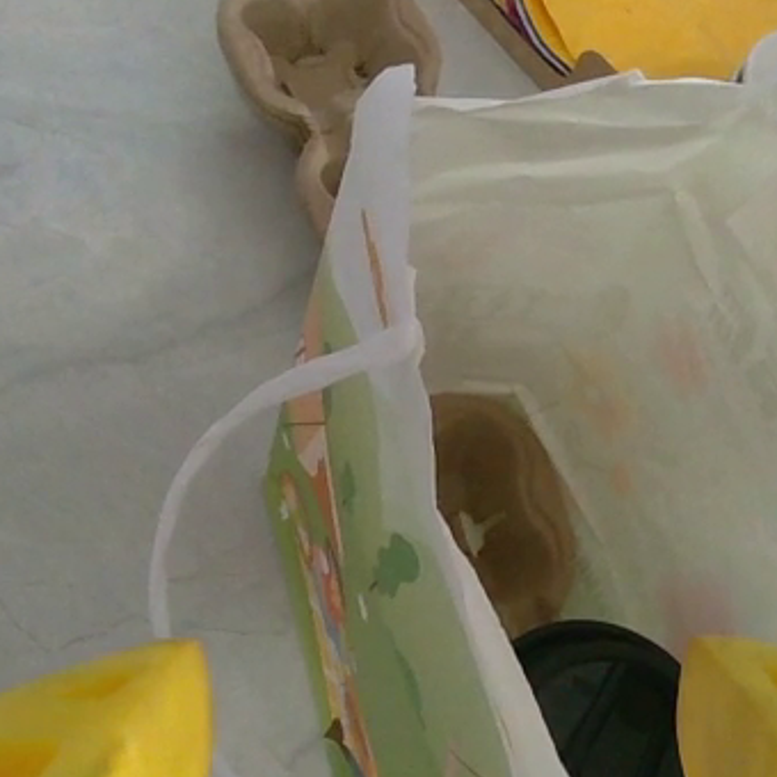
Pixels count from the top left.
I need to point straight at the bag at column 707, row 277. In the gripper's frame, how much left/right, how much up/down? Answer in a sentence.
It's 8.0 cm right and 2.6 cm down in the gripper's frame.
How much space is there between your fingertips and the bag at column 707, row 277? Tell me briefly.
20.1 cm away.
